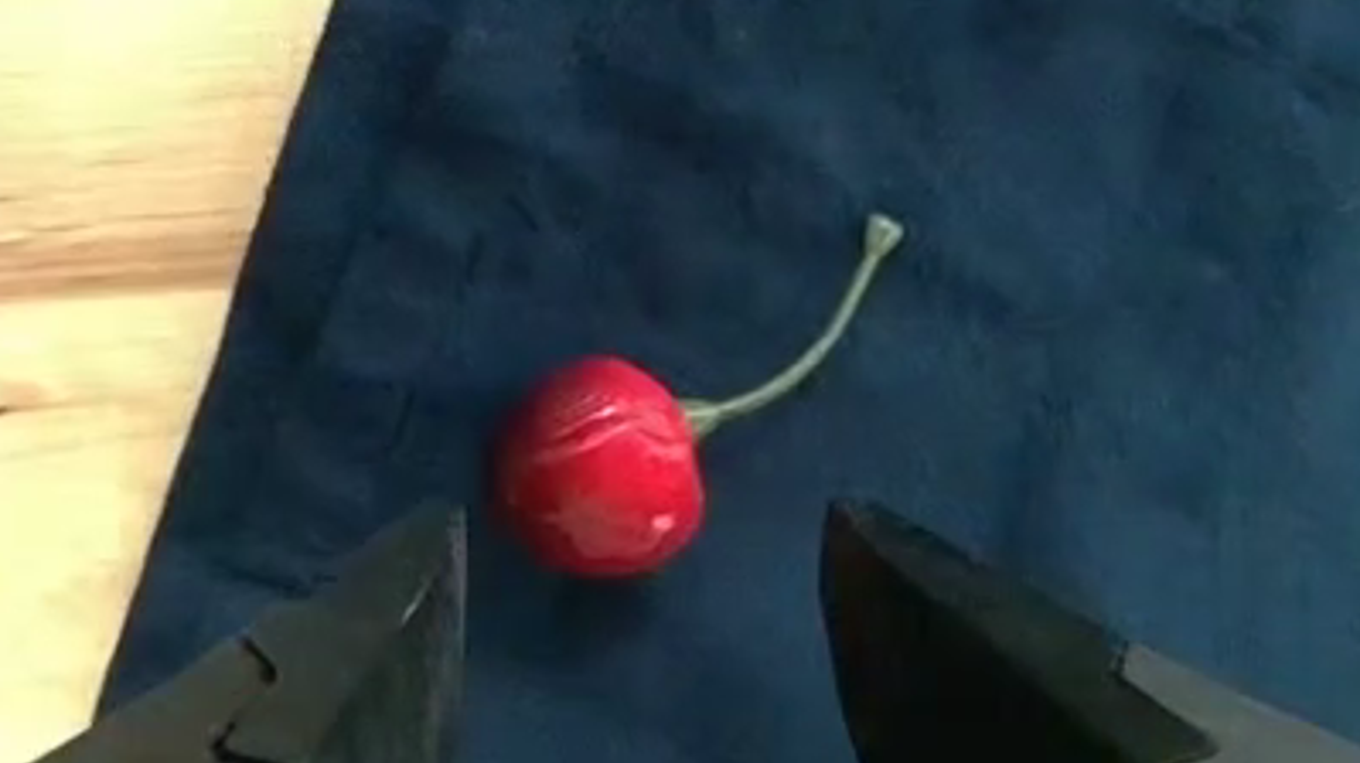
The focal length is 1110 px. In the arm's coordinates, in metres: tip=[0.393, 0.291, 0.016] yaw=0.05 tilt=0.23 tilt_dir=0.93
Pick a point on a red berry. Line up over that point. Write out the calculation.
Red berry: pixel (598, 468)
Spot straight below the gripper: (656, 544)
Error right in the image: about -0.007 m
Error up in the image: about 0.008 m
Image right, in the arm's axes = (cos(yaw), sin(yaw)) = (cos(0.05), sin(0.05)) = (0.999, 0.050)
Image up, in the arm's axes = (-sin(yaw), cos(yaw)) = (-0.050, 0.999)
Move = error right * image right + error up * image up = -0.007 * (0.999, 0.050) + 0.008 * (-0.050, 0.999) = (-0.007, 0.008) m
New position = tip + move = (0.393, 0.291) + (-0.007, 0.008) = (0.386, 0.299) m
Distance to move = sqrt((-0.007)^2 + 0.008^2) = 0.011 m
Lined up already (within 0.02 m)? 0.011 < 0.02, so yes
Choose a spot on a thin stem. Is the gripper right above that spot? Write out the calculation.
Thin stem: pixel (703, 410)
Spot straight below the gripper: (656, 544)
Error right in the image: about 0.008 m
Error up in the image: about 0.012 m
Image right, in the arm's axes = (cos(yaw), sin(yaw)) = (cos(0.05), sin(0.05)) = (0.999, 0.050)
Image up, in the arm's axes = (-sin(yaw), cos(yaw)) = (-0.050, 0.999)
Move = error right * image right + error up * image up = 0.008 * (0.999, 0.050) + 0.012 * (-0.050, 0.999) = (0.007, 0.012) m
New position = tip + move = (0.393, 0.291) + (0.007, 0.012) = (0.400, 0.303) m
Distance to move = sqrt(0.007^2 + 0.012^2) = 0.014 m
Lined up (within 0.02 m)? 0.014 < 0.02, so yes
